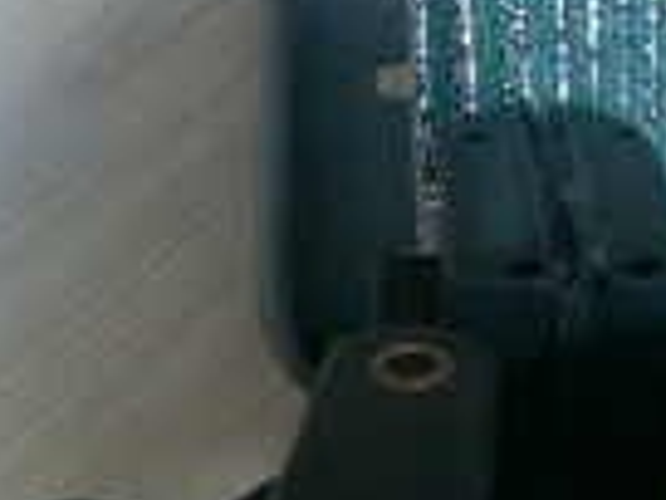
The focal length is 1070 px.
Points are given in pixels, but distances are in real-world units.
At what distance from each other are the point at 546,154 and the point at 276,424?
0.121m

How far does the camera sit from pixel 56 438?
215 millimetres

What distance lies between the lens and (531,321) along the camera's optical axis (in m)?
0.082

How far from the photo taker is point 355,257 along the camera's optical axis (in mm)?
221

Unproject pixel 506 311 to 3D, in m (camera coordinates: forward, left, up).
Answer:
(0.082, -0.014, -0.005)

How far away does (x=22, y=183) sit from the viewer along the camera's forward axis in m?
0.214

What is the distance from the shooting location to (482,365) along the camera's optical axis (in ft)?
0.245

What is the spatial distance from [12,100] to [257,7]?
0.170 ft

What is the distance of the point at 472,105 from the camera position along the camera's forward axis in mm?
129

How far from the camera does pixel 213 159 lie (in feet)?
0.718

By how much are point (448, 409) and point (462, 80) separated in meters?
0.067

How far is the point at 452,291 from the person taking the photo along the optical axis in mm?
82

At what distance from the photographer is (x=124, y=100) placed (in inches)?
8.53

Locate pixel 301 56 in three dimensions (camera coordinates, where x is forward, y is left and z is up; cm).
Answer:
(21.9, 0.6, 4.0)

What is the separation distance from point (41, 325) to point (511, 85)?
119mm

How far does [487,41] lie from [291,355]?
103mm

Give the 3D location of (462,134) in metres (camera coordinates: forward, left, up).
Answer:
(0.116, -0.014, 0.013)
